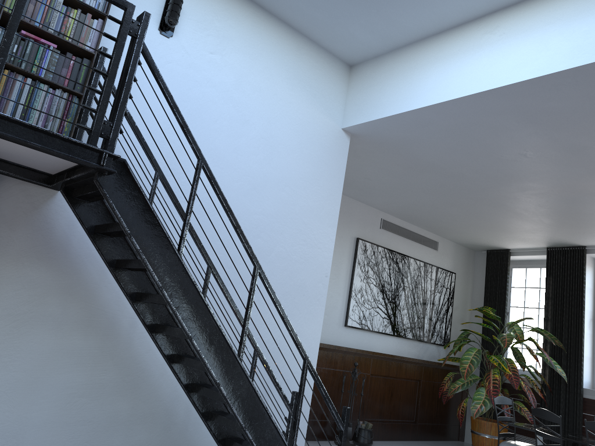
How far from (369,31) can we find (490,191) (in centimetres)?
270

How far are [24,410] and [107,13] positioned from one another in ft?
8.28

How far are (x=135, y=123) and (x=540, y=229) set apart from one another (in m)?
6.21

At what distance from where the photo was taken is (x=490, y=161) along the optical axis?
531 cm

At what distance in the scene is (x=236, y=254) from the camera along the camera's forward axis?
4187 millimetres

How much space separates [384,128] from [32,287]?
3284 mm

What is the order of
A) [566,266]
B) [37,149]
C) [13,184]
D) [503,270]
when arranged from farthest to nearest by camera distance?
[503,270], [566,266], [13,184], [37,149]

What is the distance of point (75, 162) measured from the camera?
8.34ft

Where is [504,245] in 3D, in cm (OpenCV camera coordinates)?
(352, 73, 878)

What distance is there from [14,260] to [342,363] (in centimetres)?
495

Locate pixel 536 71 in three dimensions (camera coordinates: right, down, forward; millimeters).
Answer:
(1715, -942, 3694)

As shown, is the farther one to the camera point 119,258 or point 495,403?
point 495,403

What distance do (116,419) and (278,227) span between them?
75.8 inches

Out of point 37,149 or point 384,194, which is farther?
point 384,194

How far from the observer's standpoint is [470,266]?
947 cm

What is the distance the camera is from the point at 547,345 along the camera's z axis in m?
8.00

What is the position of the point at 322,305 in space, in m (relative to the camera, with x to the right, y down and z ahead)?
(0.23, 0.95, 4.77)

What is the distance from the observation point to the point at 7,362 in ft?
10.0

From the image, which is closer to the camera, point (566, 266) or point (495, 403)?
point (495, 403)

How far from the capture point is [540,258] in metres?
8.77

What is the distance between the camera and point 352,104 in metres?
5.11

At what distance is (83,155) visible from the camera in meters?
2.55

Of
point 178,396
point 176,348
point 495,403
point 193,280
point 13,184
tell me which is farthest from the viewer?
point 495,403
